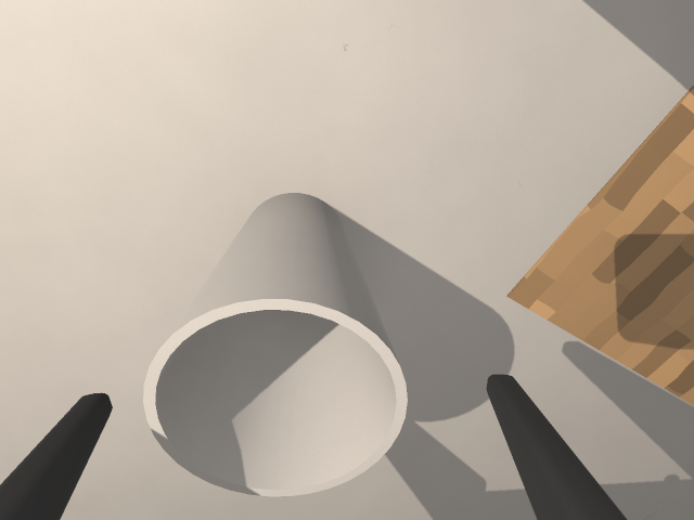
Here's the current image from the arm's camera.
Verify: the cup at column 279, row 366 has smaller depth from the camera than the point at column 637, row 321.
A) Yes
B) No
A
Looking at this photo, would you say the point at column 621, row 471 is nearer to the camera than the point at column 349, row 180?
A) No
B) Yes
A
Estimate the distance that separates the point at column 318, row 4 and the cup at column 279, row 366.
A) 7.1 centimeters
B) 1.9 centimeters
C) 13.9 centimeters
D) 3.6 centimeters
C
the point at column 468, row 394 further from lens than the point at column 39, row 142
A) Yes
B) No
A
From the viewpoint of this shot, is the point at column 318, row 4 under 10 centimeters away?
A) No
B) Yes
A
